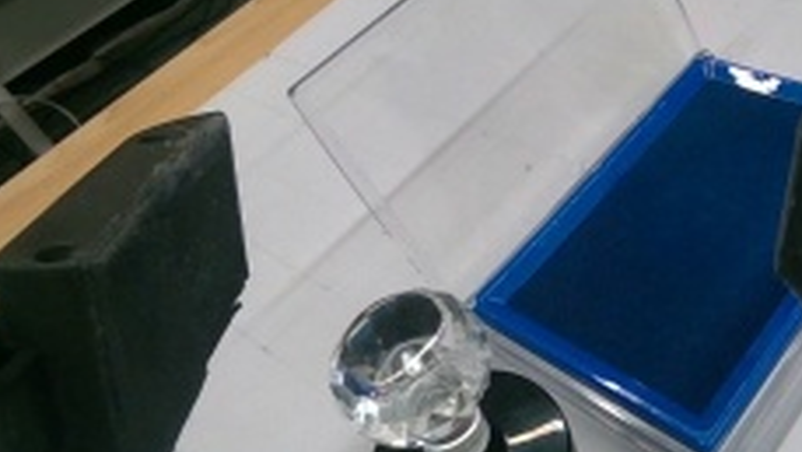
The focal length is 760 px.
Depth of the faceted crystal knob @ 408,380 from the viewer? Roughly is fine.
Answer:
About 6 in.
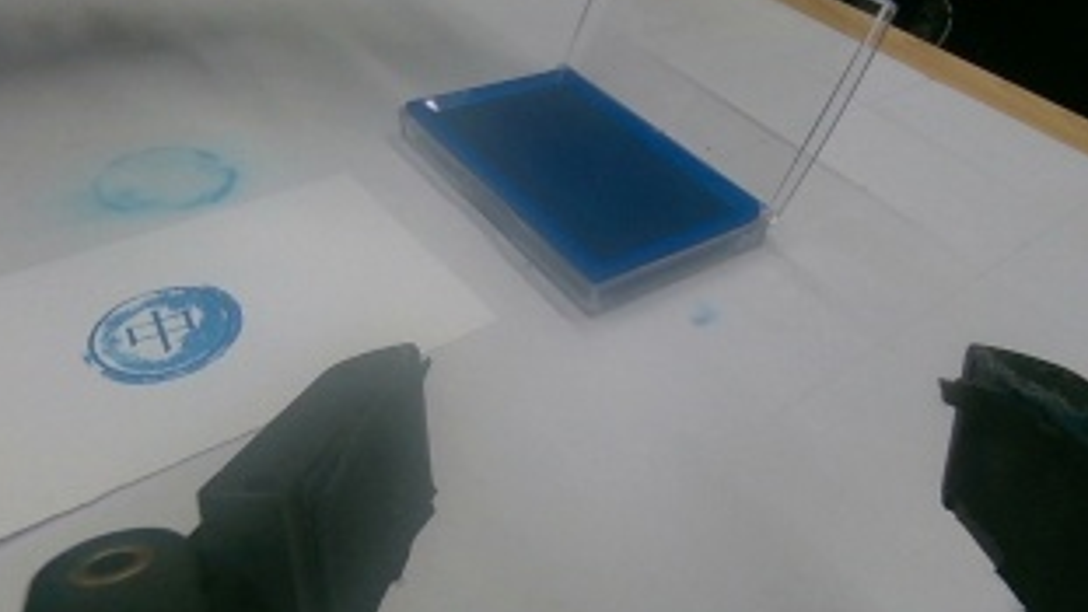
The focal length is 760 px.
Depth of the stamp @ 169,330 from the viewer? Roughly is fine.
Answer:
About 9 in.
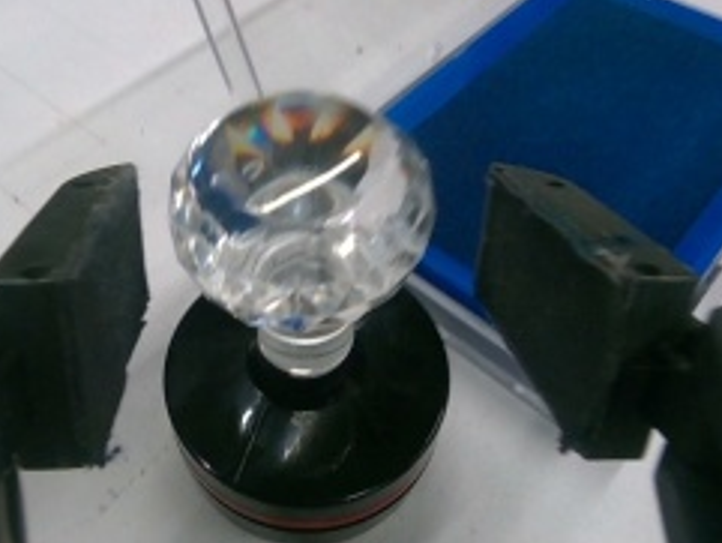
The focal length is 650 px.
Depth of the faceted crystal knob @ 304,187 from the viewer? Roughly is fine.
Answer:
About 3 in.
